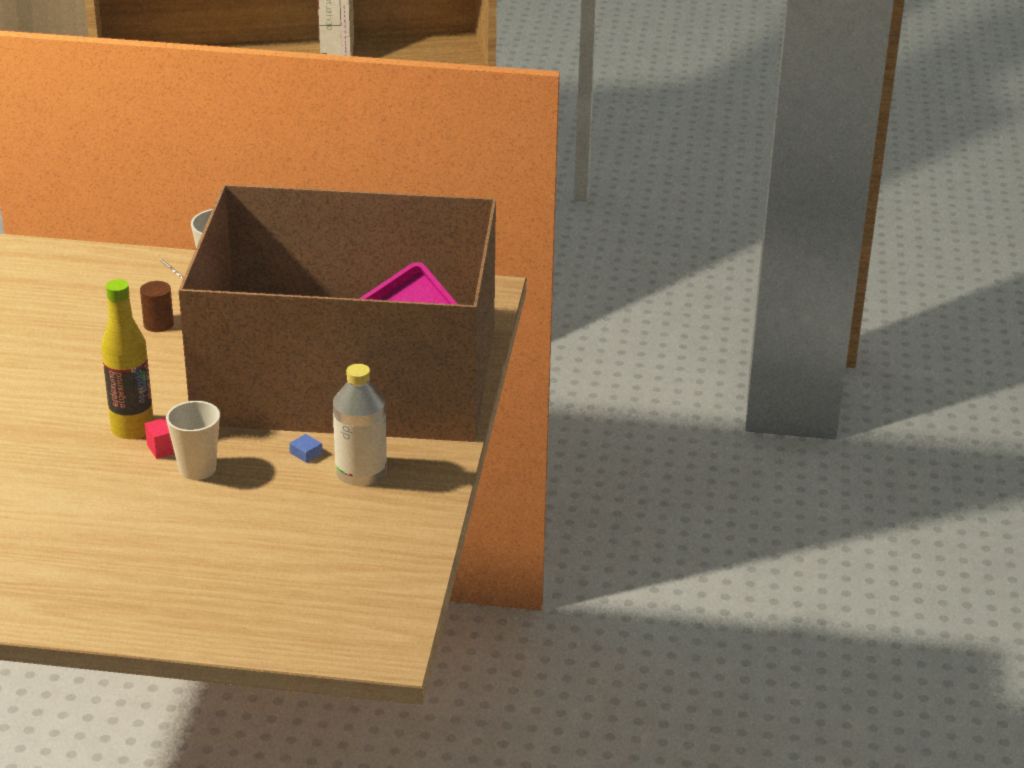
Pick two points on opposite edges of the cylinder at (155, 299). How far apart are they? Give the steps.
Real size ≈ 7.6 cm
Endpoints: (154, 281), (159, 331)
Size in the image = √((159 − 154)² + (331 − 281)²) = 50 px
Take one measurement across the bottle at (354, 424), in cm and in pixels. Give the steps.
Real size ≈ 6.7 cm
Endpoints: (334, 425), (385, 424)
Size in the image = √((385 − 334)² + (425 − 424)²) = 51 px
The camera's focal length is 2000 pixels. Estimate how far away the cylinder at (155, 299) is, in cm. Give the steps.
Depth = focal length × real size / size in the image = 2000 × 7.6 / 50 = 304.0 cm
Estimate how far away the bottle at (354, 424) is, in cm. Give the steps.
Depth = focal length × real size / size in the image = 2000 × 6.7 / 51 = 262.7 cm
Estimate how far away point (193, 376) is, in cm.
275.4
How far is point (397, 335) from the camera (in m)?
2.690
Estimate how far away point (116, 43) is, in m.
3.349
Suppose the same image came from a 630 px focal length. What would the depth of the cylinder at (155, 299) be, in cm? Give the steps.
Depth = focal length × real size / size in the image = 630 × 7.6 / 50 = 95.8 cm
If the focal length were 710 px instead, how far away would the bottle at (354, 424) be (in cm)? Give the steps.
Depth = focal length × real size / size in the image = 710 × 6.7 / 51 = 93.3 cm
